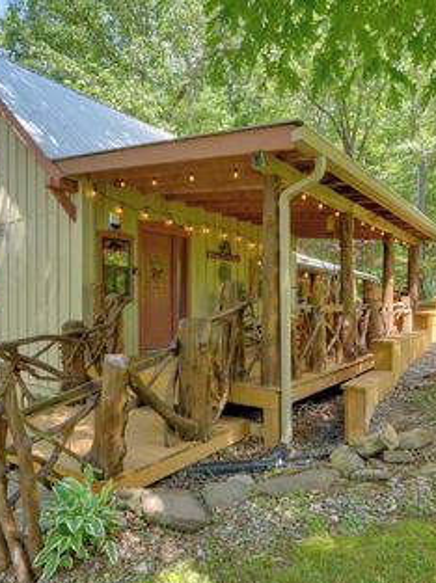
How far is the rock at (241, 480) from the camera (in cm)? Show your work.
Edge pixels: (228, 478), (254, 482)
Real size ≈ 20.1 cm
Size in the image = √((254 − 228)² + (482 − 478)²) = 26 px
Focal length ≈ 460 px
Depth = focal length × real size / size in the image = 460 × 20.1 / 26 = 355.6 cm
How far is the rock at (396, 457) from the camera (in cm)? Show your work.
Edge pixels: (382, 456), (414, 456)
Real size ≈ 24.4 cm
Size in the image = 414 − 382 = 32 px
Depth = focal length × real size / size in the image = 460 × 24.4 / 32 = 350.8 cm
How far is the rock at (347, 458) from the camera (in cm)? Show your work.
Edge pixels: (334, 448), (356, 471)
Real size ≈ 24.1 cm
Size in the image = √((356 − 334)² + (471 − 448)²) = 32 px
Depth = focal length × real size / size in the image = 460 × 24.1 / 32 = 346.4 cm
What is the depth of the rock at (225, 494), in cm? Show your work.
Edge pixels: (201, 495), (250, 488)
Real size ≈ 33.9 cm
Size in the image = √((250 − 201)² + (495 − 488)²) = 49 px
Depth = focal length × real size / size in the image = 460 × 33.9 / 49 = 318.2 cm
